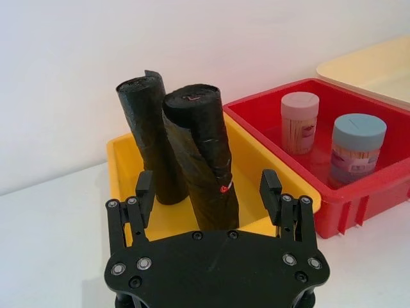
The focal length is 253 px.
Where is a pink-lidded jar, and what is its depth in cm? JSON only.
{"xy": [300, 123], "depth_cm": 37.1}
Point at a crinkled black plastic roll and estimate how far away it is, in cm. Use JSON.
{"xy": [144, 128], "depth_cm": 27.7}
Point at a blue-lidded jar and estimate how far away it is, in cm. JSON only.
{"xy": [356, 148], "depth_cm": 28.4}
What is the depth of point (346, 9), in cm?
50.6
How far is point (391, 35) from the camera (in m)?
0.59
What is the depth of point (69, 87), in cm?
36.3
